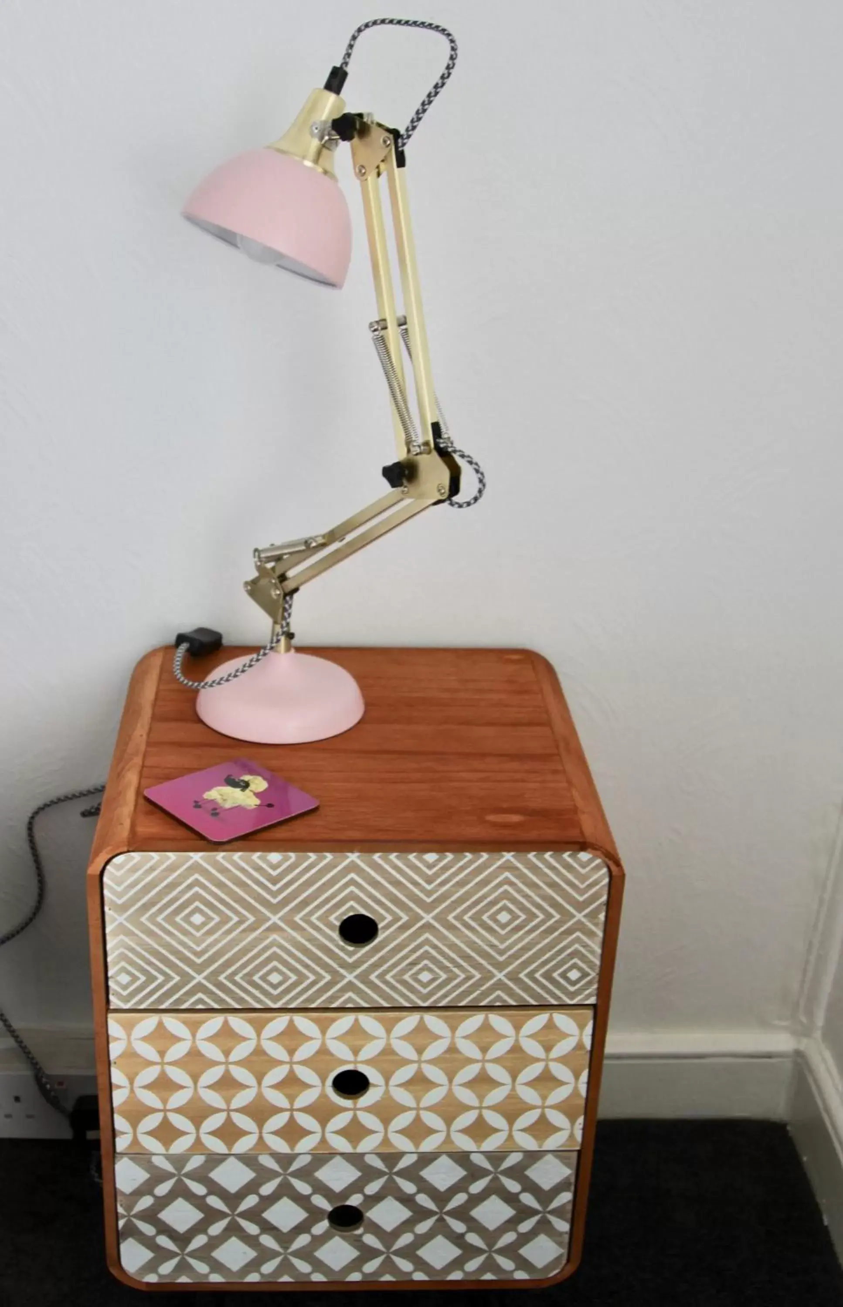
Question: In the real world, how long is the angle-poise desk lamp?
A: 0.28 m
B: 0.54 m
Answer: B

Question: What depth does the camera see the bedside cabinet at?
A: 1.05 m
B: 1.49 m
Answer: B

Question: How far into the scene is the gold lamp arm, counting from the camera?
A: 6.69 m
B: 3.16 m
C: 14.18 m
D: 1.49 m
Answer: D

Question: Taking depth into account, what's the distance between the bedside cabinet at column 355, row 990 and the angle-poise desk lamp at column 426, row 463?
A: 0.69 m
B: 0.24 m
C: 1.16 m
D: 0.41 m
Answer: D

